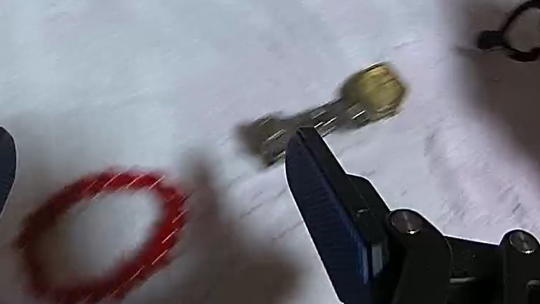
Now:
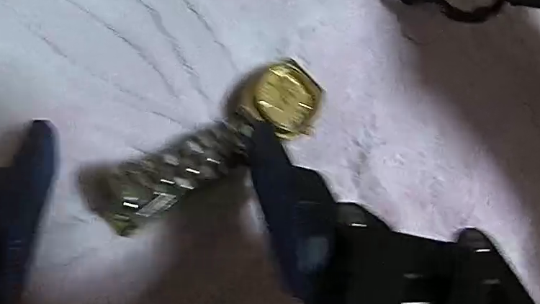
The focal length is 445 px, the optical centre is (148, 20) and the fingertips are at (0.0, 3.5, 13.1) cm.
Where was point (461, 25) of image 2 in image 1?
[518, 62]
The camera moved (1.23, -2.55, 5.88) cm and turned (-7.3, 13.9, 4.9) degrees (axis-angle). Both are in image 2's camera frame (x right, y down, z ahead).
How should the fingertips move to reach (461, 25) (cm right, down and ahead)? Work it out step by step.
In image 1: (518, 62)
Lens distortion: too large to triangulate
Depth ≈ 17.3 cm
Right of the camera ≈ 14.9 cm
Down from the camera ≈ 0.2 cm
From the fingertips = (right, down, depth) - fingertips = (14.9, 0.2, 17.3) - (0.0, 3.5, 13.1) = (14.9, -3.3, 4.2) cm
Would the fingertips close on that exact spot? no
